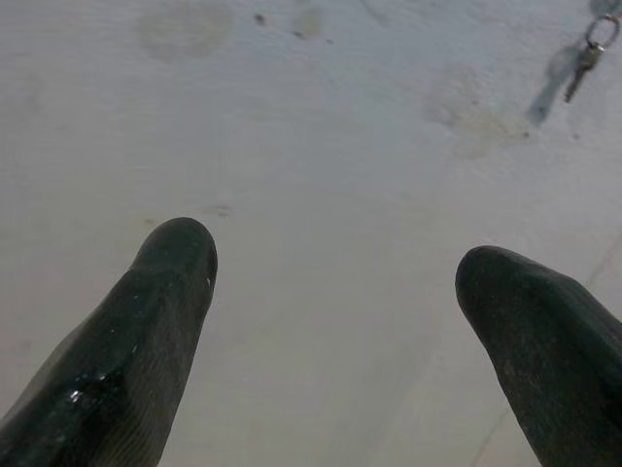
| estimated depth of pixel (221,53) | 33.1 cm |
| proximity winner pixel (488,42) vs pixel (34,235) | pixel (488,42) |
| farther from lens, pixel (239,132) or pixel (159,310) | pixel (239,132) |
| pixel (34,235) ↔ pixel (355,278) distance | 34.1 cm |
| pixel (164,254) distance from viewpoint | 8.2 cm |
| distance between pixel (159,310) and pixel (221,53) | 31.4 cm |
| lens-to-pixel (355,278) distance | 45.5 cm |
